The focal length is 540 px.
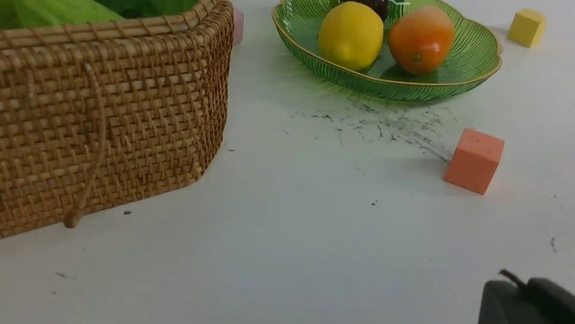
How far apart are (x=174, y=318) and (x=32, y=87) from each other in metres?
0.145

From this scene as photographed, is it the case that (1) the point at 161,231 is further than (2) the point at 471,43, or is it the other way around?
(2) the point at 471,43

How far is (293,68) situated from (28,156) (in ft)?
0.975

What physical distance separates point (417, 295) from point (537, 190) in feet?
0.559

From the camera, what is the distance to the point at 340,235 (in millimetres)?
380

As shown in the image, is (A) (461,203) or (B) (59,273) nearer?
(B) (59,273)

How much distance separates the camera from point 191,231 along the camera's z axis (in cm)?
35.9

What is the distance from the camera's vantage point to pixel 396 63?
0.559m

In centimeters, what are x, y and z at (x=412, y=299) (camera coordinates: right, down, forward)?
(8.1, 8.9, 34.3)

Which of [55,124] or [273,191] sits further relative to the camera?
[273,191]

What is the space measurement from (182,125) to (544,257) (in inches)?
10.72

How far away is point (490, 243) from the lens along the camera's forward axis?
1.273ft

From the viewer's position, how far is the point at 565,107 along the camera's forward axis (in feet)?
1.854

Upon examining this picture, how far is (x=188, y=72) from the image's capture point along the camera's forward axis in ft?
1.089

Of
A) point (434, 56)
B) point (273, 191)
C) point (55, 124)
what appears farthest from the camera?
point (434, 56)

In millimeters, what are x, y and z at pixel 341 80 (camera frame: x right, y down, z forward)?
(51, -77, 513)

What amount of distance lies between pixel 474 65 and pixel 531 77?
0.101 meters

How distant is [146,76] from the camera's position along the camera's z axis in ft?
1.049

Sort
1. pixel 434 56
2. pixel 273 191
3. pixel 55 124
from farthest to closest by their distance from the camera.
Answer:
pixel 434 56 → pixel 273 191 → pixel 55 124

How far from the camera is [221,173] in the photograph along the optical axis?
40.8 cm

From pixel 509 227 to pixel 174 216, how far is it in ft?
0.813

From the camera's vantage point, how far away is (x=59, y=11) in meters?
0.362

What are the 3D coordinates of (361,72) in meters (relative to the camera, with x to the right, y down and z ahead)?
(0.074, -0.090, 0.543)
